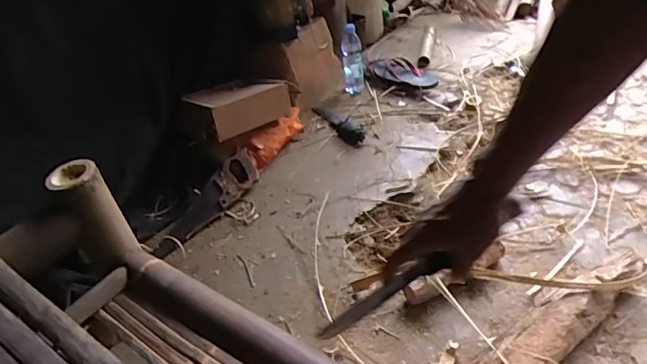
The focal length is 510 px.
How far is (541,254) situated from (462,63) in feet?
3.016

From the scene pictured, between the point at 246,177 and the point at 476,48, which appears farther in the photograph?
the point at 476,48

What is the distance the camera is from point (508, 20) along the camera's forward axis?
2151mm

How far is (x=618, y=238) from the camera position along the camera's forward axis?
3.801 feet

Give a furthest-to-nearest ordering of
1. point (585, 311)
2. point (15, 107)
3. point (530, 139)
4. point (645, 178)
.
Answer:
1. point (645, 178)
2. point (15, 107)
3. point (585, 311)
4. point (530, 139)

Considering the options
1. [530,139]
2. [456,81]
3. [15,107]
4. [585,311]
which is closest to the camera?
[530,139]

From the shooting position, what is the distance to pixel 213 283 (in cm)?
117.0

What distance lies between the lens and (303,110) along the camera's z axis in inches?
66.86

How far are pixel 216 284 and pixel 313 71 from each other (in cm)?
83.3

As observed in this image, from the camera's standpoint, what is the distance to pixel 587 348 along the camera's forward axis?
3.131 ft

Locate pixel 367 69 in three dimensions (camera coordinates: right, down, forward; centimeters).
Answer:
(15.4, -39.8, 179.7)

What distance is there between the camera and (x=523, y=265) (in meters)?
1.114

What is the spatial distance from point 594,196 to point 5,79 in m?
1.397

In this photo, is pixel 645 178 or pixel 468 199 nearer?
pixel 468 199

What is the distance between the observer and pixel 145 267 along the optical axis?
0.771m

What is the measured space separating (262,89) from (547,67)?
111.7 centimetres

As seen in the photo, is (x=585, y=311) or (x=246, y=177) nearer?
(x=585, y=311)

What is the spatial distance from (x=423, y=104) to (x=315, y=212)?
60.0 cm

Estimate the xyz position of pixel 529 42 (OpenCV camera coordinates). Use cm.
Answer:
(78.1, -52.7, 192.8)

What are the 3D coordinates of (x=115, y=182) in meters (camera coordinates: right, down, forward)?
(-0.554, 0.001, 1.354)

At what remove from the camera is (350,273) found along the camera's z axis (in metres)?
1.160

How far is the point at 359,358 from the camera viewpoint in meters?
0.986

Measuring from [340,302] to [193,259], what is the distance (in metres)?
0.379
